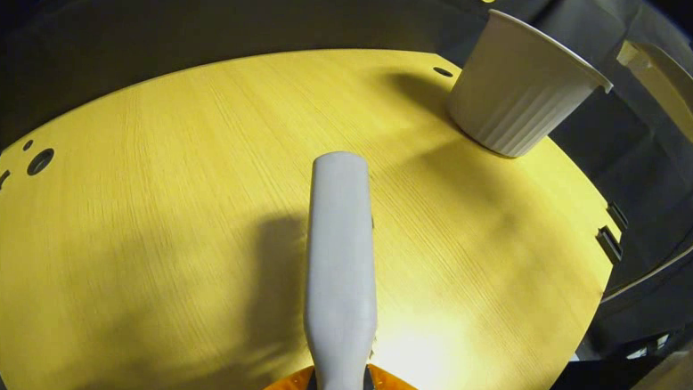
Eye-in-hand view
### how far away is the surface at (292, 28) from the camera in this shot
Roughly 412 millimetres.

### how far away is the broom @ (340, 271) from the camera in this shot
Roughly 130 millimetres.

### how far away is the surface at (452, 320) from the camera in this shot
Roughly 225 millimetres.

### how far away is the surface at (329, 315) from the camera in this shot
Roughly 117 millimetres.

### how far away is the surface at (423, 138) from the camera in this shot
Roughly 387 millimetres.

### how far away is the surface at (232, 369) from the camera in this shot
Roughly 163 millimetres.

